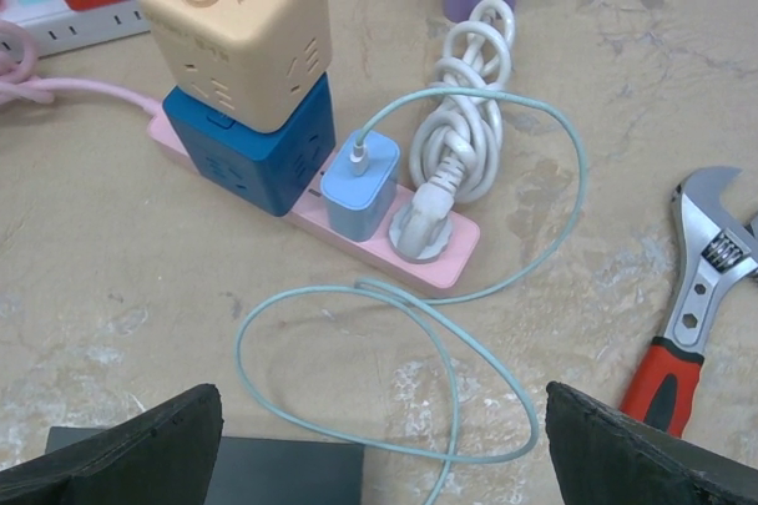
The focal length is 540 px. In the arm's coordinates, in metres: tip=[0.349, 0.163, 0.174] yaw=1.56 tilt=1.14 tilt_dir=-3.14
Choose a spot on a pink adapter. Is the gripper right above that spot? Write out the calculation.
Pink adapter: pixel (433, 277)
Spot straight below the gripper: (393, 446)
Error right in the image ≈ 0.022 m
Error up in the image ≈ 0.086 m
Image right, in the arm's axes = (cos(yaw), sin(yaw)) = (cos(1.56), sin(1.56)) = (0.011, 1.000)
Image up, in the arm's axes = (-sin(yaw), cos(yaw)) = (-1.000, 0.011)
Move = error right × image right + error up × image up = 0.022 × (0.011, 1.000) + 0.086 × (-1.000, 0.011) = (-0.086, 0.023) m
Goal = tip + move = (0.349, 0.163) + (-0.086, 0.023) = (0.263, 0.186) m
Distance to move = √((-0.086)² + 0.023²) = 0.089 m
Lined up (within 0.02 m)? 0.089 ≥ 0.02, so no
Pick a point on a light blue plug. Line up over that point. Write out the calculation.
Light blue plug: pixel (359, 193)
Spot straight below the gripper: (393, 446)
Error right in the image ≈ -0.014 m
Error up in the image ≈ 0.111 m
Image right, in the arm's axes = (cos(yaw), sin(yaw)) = (cos(1.56), sin(1.56)) = (0.011, 1.000)
Image up, in the arm's axes = (-sin(yaw), cos(yaw)) = (-1.000, 0.011)
Move = error right × image right + error up × image up = -0.014 × (0.011, 1.000) + 0.111 × (-1.000, 0.011) = (-0.111, -0.013) m
Goal = tip + move = (0.349, 0.163) + (-0.111, -0.013) = (0.238, 0.150) m
Distance to move = √((-0.111)² + (-0.013)²) = 0.112 m
Lined up already (within 0.02 m)? 0.112 ≥ 0.02, so no
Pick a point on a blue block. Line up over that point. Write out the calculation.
Blue block: pixel (264, 165)
Spot straight below the gripper: (393, 446)
Error right in the image ≈ -0.057 m
Error up in the image ≈ 0.119 m
Image right, in the arm's axes = (cos(yaw), sin(yaw)) = (cos(1.56), sin(1.56)) = (0.011, 1.000)
Image up, in the arm's axes = (-sin(yaw), cos(yaw)) = (-1.000, 0.011)
Move = error right × image right + error up × image up = -0.057 × (0.011, 1.000) + 0.119 × (-1.000, 0.011) = (-0.120, -0.056) m
Goal = tip + move = (0.349, 0.163) + (-0.120, -0.056) = (0.229, 0.107) m
Distance to move = √((-0.120)² + (-0.056)²) = 0.132 m
Lined up already (within 0.02 m)? 0.132 ≥ 0.02, so no
